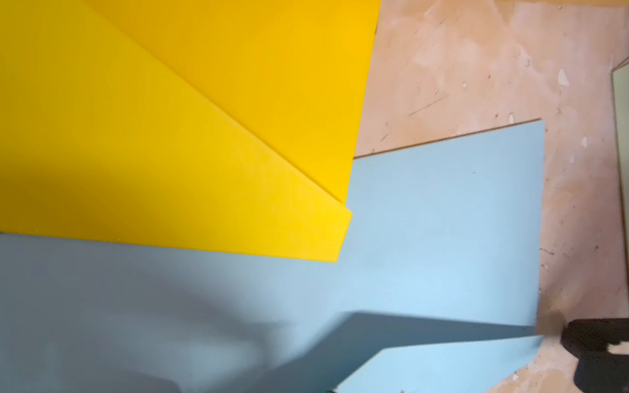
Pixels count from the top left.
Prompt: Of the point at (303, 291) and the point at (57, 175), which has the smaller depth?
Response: The point at (57, 175).

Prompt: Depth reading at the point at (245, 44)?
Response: 9.0cm.

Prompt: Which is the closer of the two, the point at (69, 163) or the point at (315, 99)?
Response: The point at (69, 163).

